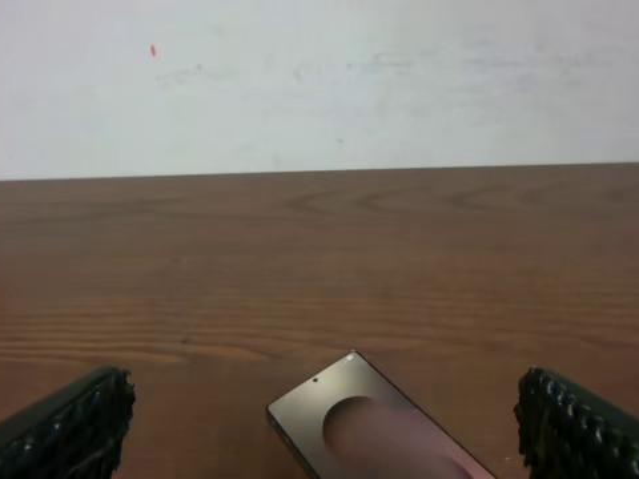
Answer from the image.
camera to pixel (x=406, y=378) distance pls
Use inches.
roughly 11.8 in
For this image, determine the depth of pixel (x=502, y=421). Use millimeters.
roughly 268 mm
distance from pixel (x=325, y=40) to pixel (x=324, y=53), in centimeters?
roughly 1.5 cm
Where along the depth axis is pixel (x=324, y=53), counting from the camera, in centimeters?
roughly 53.7 cm
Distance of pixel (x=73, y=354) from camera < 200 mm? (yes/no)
no
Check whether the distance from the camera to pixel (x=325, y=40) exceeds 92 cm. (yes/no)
no
